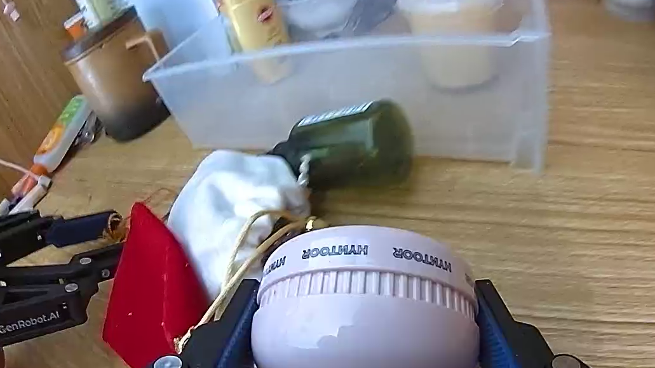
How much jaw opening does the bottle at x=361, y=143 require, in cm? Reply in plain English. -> Measured across, the bottle at x=361, y=143 comes to 3.6 centimetres.
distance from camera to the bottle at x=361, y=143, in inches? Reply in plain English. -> The camera is separated from the bottle at x=361, y=143 by 6.8 inches.
